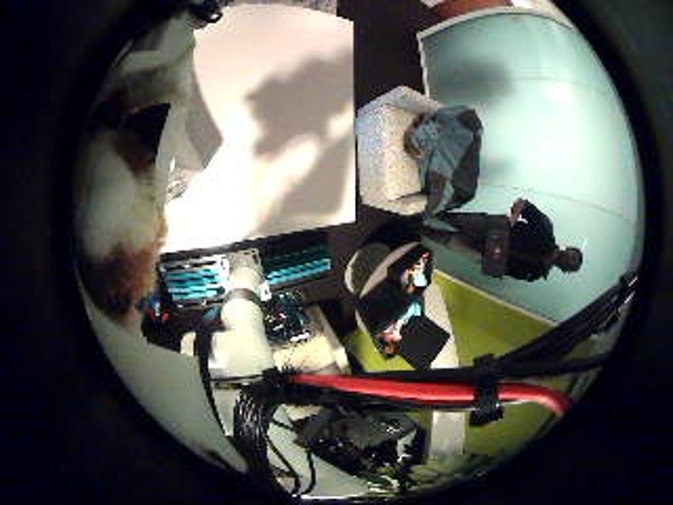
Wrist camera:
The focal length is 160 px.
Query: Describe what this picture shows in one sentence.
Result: A fisheye view, turned sideways, shows an indoor space with two people near a pale wall, a large white surface with shadows on it, and robot equipment with cables in the foreground.
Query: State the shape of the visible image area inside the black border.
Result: Roughly circular
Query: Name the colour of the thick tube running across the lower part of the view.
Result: Red
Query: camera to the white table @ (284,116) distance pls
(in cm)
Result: 35.1cm.
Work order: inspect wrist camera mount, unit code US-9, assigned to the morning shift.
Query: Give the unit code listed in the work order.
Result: US-9
